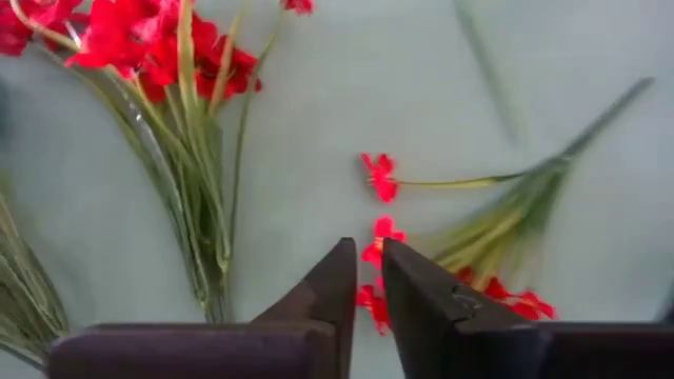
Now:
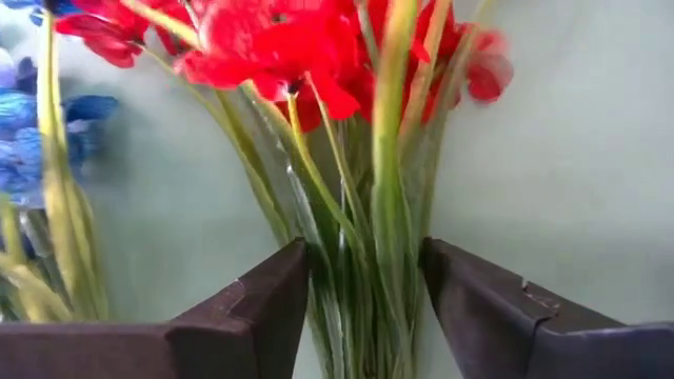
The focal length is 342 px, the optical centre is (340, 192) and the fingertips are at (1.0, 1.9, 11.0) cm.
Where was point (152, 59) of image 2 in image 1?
[40, 51]
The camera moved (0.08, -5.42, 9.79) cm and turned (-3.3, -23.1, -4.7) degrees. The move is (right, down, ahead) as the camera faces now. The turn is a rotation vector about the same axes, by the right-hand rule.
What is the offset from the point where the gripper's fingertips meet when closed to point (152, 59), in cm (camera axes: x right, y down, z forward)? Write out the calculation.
Same point in image 1: (40, 51)
Lens distortion: small
Without the rotation = (40, 51) rotated by (3.3, 23.1, 4.7) degrees = (234, 45)
Shift in x = 234 − 152 = 82 px
Pixels from centre = 234 − 340 = -106 px
Depth = (focal length × move right − pixels from centre × move ahead) / shift = (342 × 0.08 − (-106) × 9.79) / 82 = (27.36 − (-1037.74)) / 82 = 1065.1 / 82 = 13.0 cm
Right of the camera = (x − centre x) × depth / focal length = (152 − 340) × 13.0 / 342 = -7.1 cm
Down from the camera = (y − centre y) × depth / focal length = (59 − 192) × 13.0 / 342 = -5.1 cm
Offset = (right, down, depth) − fingertips = (-7.1, -5.1, 13.0) − (1.0, 1.9, 11.0) = (-8.1, -7.0, 2.0) cm
Between the fingers? no
